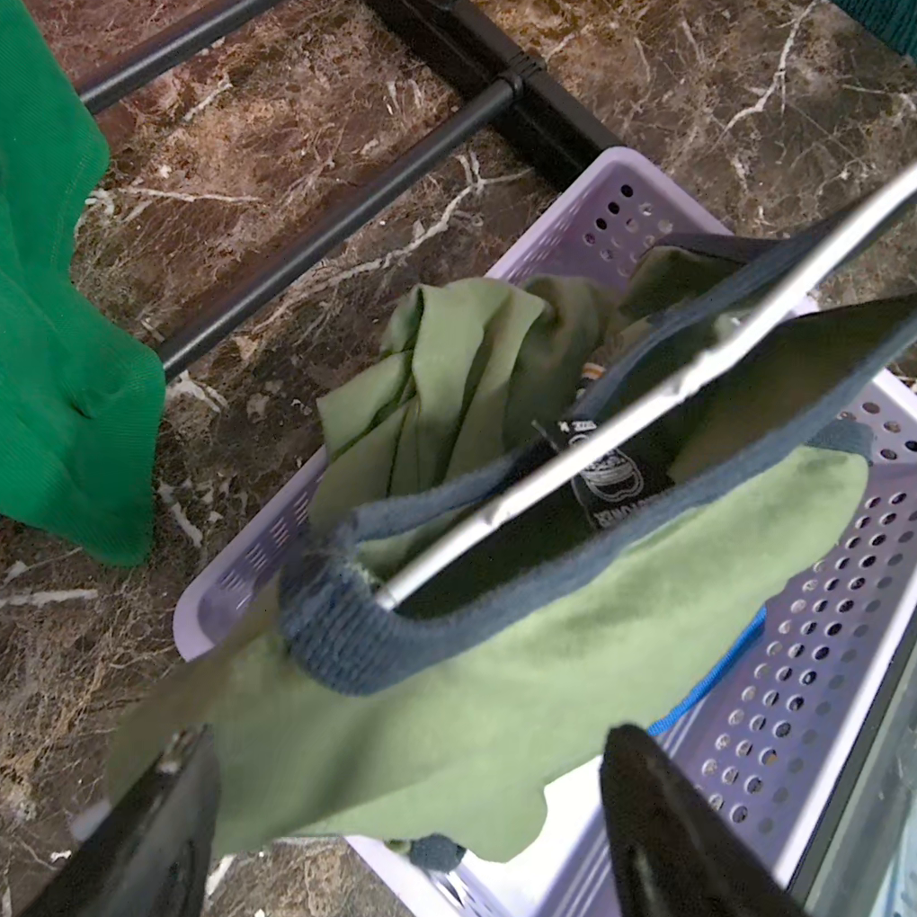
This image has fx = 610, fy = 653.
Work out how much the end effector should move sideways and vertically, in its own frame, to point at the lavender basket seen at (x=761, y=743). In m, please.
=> The in-plane displacement from the gripper axis to the lavender basket seen at (x=761, y=743) amounts to 0.177 m to the right and 0.182 m down.
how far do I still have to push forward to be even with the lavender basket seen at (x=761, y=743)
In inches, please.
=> Estimated 5.2 in.
